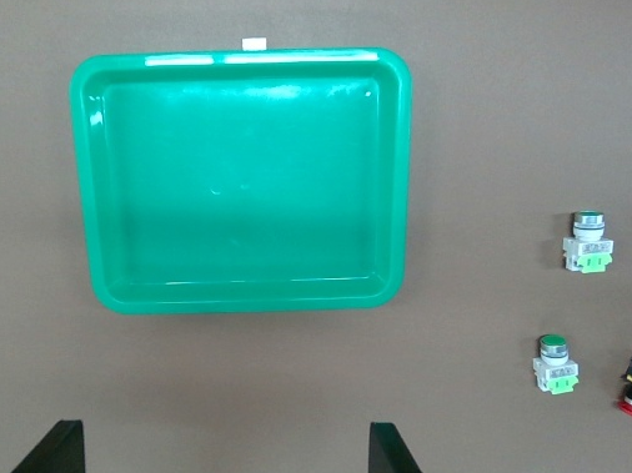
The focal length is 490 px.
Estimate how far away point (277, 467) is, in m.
0.608
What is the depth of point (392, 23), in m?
0.478
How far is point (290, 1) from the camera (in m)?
0.473
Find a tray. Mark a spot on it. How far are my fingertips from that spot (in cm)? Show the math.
Where the fingertips would meet: at (228, 432), depth ~ 16.4 cm
Tray: at (242, 175), depth ~ 51.5 cm
Ahead = object depth - fingertip depth = 51.5 - 16.4 = 35.1 cm
Right of the fingertips ~ -0.6 cm
Down from the fingertips ~ -14.2 cm
Total distance = sqrt(ahead**2 + right**2 + down**2) = sqrt(35.1**2 + (-0.6)**2 + (-14.2)**2) = 37.9 cm
